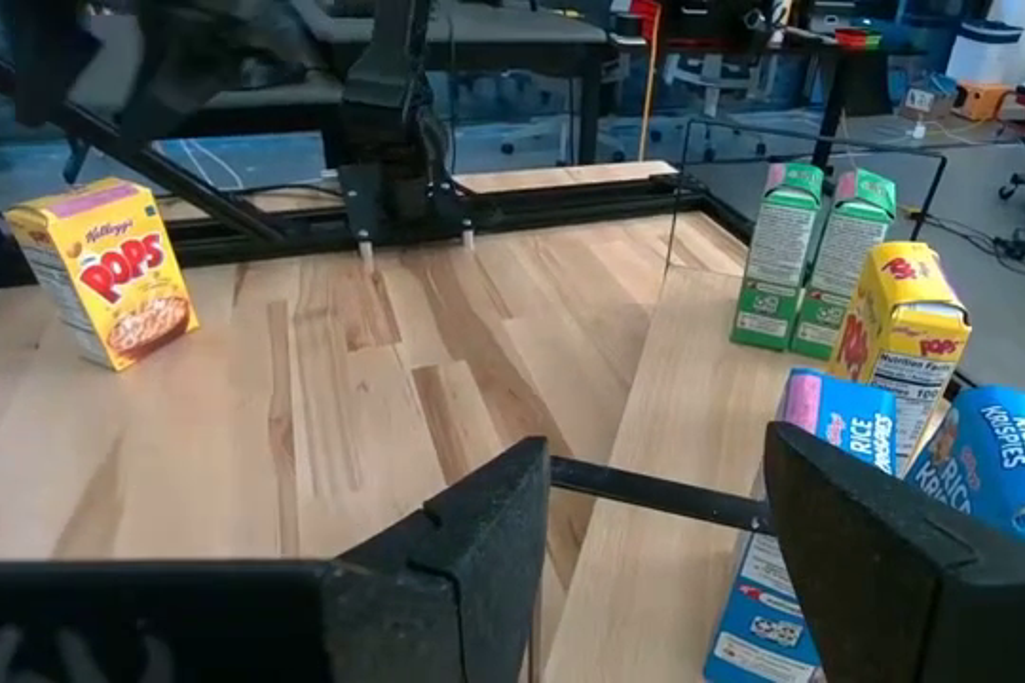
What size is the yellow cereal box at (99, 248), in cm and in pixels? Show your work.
True size ~ 12.6 cm
Opposite edges: (71, 191), (151, 351)
Size in pixels = sqrt((151 - 71)**2 + (351 - 191)**2) = 179 px
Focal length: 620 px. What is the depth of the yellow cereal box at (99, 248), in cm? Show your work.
Distance from the camera = focal length * true size / size in pixels = 620 * 12.6 / 179 = 43.6 cm
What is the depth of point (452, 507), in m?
0.073
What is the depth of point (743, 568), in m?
0.222
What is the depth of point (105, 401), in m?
0.438
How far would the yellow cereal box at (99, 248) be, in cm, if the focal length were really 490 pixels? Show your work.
Distance from the camera = focal length * true size / size in pixels = 490 * 12.6 / 179 = 34.5 cm
